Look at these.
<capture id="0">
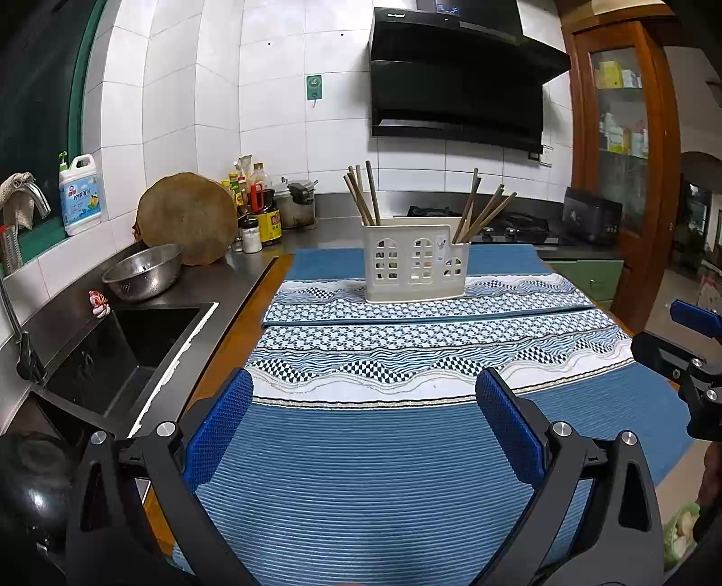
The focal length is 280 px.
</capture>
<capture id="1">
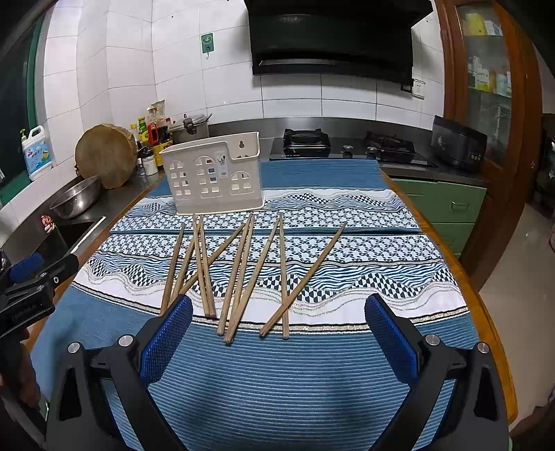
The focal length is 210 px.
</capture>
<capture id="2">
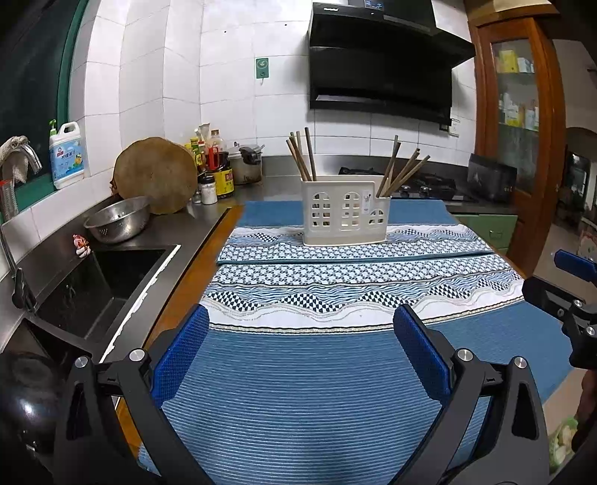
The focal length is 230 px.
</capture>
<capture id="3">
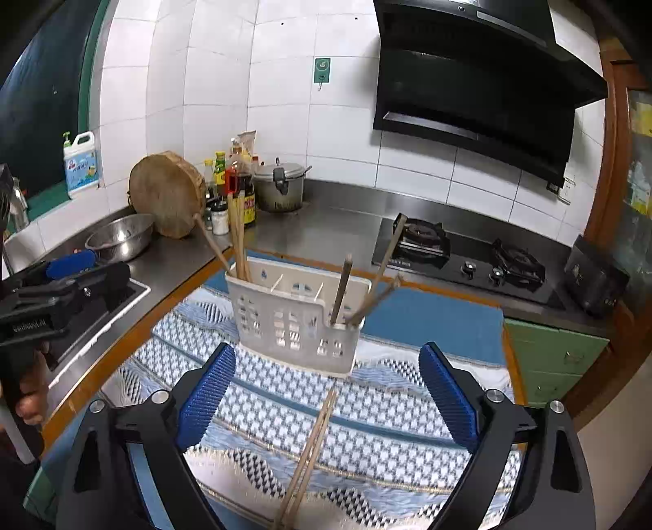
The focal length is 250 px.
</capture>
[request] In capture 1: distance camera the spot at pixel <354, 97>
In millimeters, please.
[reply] roughly 960 mm
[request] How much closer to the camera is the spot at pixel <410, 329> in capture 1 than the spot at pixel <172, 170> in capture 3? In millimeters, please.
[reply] 561 mm
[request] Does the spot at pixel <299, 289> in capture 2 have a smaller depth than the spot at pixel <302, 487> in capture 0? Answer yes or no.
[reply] no
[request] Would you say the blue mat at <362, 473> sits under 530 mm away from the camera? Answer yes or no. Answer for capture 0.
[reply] yes
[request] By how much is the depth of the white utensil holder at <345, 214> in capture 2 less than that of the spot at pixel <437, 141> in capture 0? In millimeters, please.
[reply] 689 mm
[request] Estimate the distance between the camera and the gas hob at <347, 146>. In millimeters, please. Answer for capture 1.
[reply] roughly 789 mm
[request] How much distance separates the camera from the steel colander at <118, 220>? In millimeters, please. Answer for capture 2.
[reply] roughly 535 mm
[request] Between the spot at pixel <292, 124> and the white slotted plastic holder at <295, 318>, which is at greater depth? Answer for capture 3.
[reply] the spot at pixel <292, 124>
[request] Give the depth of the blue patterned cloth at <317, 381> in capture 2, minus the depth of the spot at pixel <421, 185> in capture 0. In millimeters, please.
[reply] -1028 mm
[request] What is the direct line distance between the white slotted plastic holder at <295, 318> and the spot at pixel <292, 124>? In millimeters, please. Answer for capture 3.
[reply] roughly 1021 mm
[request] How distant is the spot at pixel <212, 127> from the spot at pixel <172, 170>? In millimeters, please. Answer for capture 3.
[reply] roughly 340 mm
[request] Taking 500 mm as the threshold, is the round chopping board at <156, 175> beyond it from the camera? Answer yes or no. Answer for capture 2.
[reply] yes
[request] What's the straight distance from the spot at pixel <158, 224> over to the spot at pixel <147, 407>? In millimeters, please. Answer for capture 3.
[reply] roughly 919 mm
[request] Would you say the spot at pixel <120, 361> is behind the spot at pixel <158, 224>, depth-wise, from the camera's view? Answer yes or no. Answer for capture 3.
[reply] no
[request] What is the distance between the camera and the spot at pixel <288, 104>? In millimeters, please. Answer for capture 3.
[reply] roughly 945 mm
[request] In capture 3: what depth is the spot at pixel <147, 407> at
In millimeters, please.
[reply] roughly 61 mm
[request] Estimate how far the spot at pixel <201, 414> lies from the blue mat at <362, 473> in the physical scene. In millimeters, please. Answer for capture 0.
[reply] roughly 208 mm
